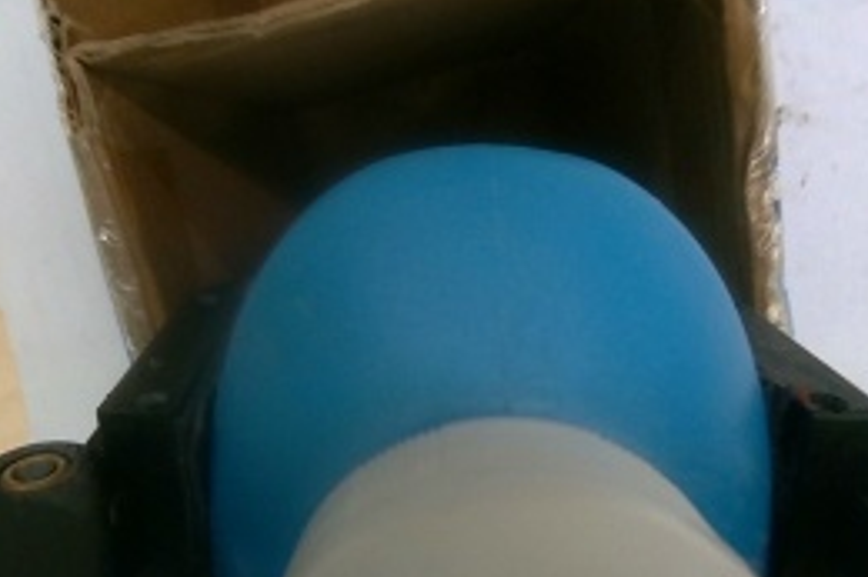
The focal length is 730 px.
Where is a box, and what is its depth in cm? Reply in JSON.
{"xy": [308, 28], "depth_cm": 11.1}
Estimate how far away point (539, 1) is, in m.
0.145
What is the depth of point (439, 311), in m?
0.072
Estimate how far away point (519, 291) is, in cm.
7.3
